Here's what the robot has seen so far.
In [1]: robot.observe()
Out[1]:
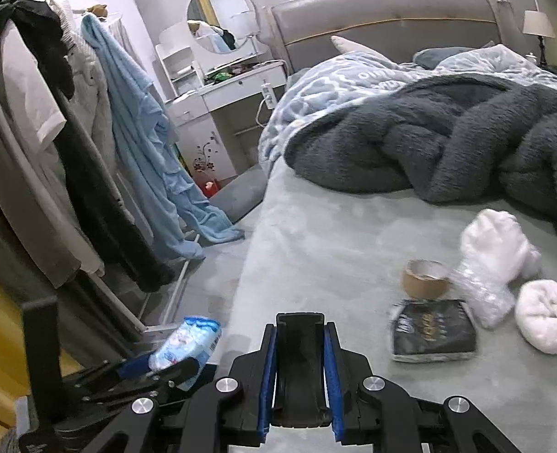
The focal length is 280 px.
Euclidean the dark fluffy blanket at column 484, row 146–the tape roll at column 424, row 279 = 19.5 centimeters
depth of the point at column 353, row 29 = 130.1 centimeters
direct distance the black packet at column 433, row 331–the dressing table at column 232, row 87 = 159.5 centimeters
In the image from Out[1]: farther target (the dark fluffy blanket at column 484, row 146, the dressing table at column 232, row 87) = the dressing table
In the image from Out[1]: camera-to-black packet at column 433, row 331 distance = 18.8 centimeters
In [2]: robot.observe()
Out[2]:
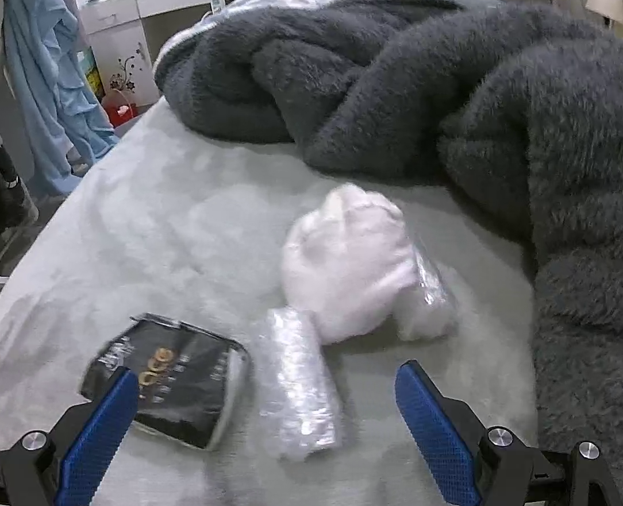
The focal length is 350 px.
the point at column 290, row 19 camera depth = 26.6 centimeters
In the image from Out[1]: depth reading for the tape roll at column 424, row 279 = 21.4 centimeters
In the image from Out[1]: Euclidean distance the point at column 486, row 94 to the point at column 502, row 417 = 48.0 centimeters
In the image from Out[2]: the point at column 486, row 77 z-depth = 17.1 centimeters
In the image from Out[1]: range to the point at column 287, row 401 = 8.8 centimeters
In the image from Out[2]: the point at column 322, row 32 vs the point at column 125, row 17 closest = the point at column 322, row 32
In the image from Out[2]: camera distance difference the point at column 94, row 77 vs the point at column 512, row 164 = 111.9 centimeters
